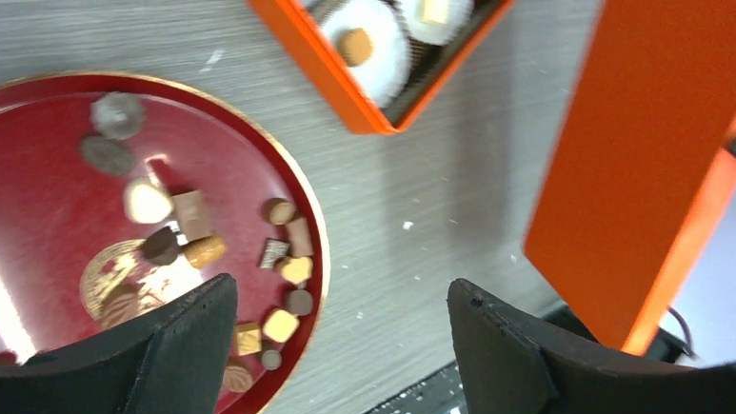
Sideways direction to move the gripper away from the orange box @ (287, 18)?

right

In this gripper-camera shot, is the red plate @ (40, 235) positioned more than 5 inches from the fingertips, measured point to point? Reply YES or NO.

YES

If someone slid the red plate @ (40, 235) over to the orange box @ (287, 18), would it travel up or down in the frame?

up

